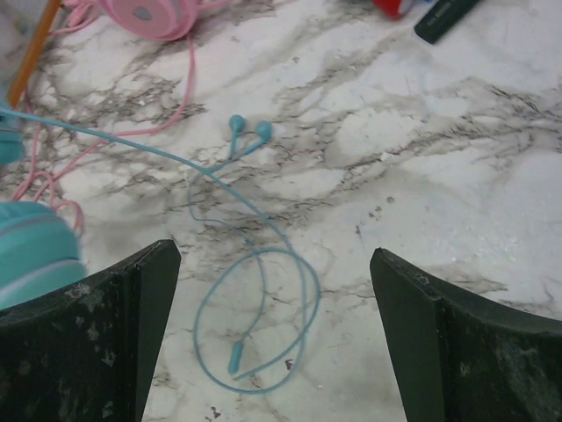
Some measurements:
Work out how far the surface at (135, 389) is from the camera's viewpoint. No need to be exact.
11 cm
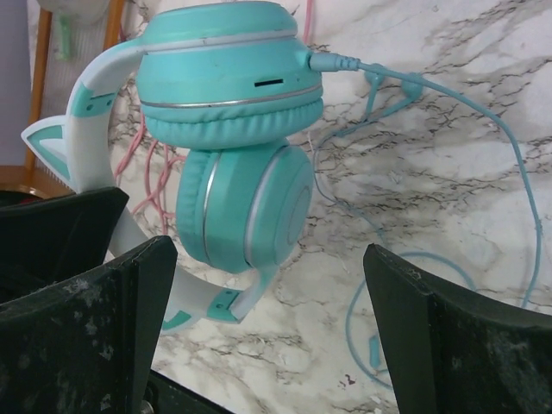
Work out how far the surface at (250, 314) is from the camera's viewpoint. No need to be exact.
36 cm
